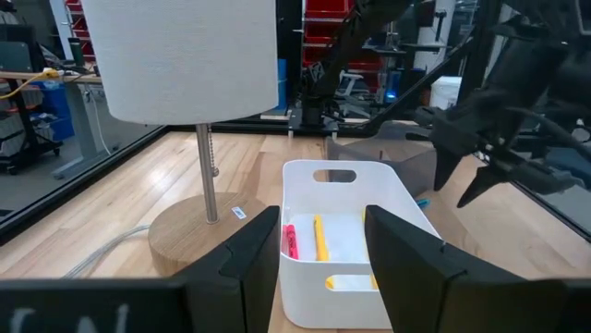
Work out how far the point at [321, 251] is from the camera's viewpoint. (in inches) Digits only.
13.3
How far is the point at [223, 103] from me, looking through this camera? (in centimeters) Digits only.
23.0
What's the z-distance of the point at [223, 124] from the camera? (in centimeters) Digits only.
78.0
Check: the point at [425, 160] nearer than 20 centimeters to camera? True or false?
false
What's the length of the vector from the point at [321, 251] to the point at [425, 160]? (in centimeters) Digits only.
23.2
